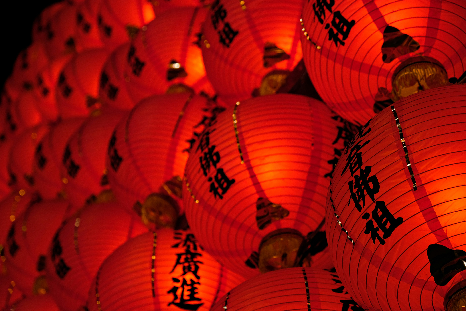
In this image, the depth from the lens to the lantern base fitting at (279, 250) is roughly 4.3 feet.
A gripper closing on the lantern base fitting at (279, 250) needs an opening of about 0.3 feet.
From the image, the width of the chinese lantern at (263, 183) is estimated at 1.1 feet.
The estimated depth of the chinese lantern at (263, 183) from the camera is 4.2 feet.
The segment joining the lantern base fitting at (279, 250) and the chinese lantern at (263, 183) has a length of 0.4 feet.
